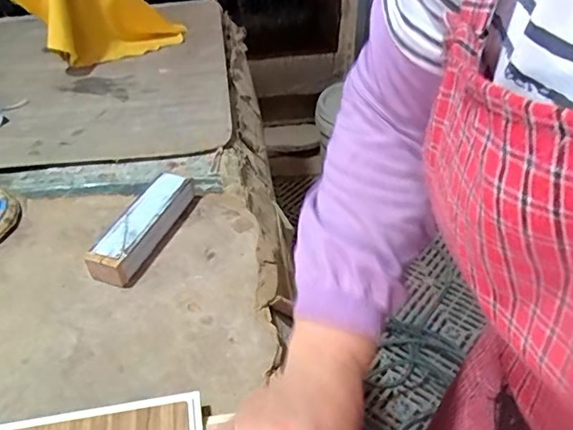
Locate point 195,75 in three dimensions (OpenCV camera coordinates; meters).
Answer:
(-0.158, -0.239, 0.884)

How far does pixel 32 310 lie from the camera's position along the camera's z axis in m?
0.47

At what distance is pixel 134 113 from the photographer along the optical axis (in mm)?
790

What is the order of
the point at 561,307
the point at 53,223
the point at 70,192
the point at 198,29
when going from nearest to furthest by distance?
1. the point at 561,307
2. the point at 53,223
3. the point at 70,192
4. the point at 198,29

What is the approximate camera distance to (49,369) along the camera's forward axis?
0.42m

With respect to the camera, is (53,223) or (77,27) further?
(77,27)

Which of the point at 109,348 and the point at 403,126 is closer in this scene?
the point at 403,126

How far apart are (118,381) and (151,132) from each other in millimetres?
426

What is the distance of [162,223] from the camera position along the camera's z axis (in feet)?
1.77

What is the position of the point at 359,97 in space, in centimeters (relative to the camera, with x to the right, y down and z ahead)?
(4.9, -8.0, 35.4)

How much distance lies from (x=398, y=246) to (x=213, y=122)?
469 millimetres

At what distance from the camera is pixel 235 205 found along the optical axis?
601mm

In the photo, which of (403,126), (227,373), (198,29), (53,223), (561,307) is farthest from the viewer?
(198,29)

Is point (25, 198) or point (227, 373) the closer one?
point (227, 373)

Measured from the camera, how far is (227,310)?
18.55 inches

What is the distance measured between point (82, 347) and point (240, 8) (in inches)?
77.73

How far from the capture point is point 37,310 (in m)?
0.47

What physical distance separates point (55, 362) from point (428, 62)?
372mm

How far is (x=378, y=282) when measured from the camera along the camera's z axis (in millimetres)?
341

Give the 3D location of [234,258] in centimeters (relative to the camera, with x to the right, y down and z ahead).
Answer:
(-5.5, 4.6, 52.3)

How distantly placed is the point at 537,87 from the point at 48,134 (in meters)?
0.69

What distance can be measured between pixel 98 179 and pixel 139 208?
0.483ft

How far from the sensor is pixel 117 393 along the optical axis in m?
0.40
